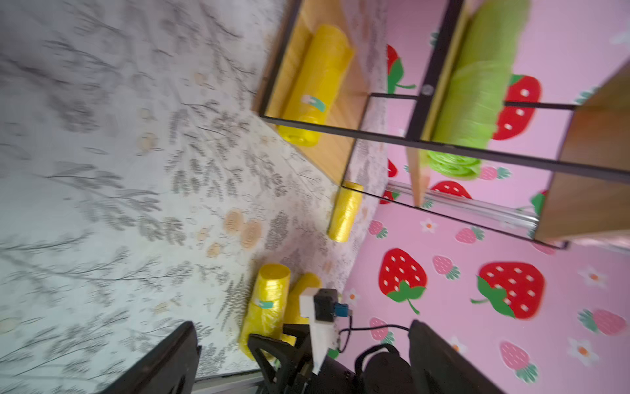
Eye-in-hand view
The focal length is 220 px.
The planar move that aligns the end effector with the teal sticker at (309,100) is 0.2cm to the right and 7.4cm up.
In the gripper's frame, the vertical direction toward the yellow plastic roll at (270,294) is down.
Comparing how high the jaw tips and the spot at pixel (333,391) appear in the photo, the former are higher.
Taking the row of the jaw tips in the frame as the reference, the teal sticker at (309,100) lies above it.
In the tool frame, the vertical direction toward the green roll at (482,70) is up.
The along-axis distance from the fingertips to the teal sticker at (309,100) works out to 20.7cm.
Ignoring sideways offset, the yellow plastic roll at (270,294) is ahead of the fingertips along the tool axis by 15.3cm.
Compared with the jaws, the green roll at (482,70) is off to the right.
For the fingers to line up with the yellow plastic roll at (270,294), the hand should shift 5.0cm to the left.
